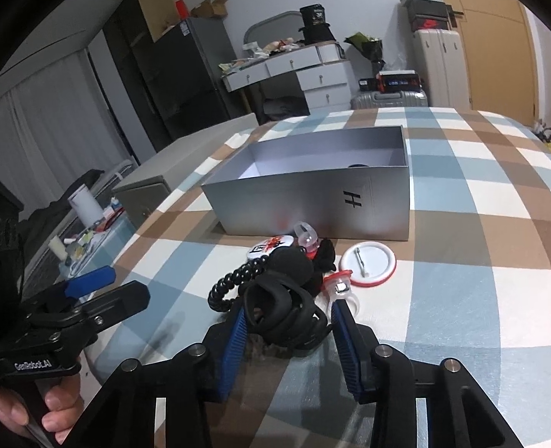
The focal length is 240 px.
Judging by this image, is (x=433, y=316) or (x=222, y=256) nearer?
(x=433, y=316)

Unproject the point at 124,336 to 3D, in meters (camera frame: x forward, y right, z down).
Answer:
(0.182, -0.154, 0.107)

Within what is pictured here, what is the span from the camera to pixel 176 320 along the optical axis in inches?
7.06

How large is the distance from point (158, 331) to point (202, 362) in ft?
0.466

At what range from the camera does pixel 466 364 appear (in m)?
0.078

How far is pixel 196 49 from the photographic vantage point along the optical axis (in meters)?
1.482

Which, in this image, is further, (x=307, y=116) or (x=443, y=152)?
(x=307, y=116)

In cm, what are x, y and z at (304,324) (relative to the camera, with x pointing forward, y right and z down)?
(10.0, 1.3, 4.6)

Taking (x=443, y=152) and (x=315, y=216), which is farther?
(x=443, y=152)

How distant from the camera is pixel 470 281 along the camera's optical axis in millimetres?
114

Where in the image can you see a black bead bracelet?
(236, 280)

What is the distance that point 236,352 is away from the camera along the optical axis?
81mm

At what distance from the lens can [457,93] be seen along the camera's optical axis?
0.978 meters

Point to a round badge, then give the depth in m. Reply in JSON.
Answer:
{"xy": [368, 265], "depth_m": 0.156}

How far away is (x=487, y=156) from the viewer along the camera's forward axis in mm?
211

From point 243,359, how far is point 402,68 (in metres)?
1.780

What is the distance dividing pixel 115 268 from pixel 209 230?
0.581ft

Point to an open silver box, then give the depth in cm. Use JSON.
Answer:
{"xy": [312, 203], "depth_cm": 17.9}

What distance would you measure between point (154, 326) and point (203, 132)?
675 mm

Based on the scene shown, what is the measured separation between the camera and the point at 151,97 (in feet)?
6.766
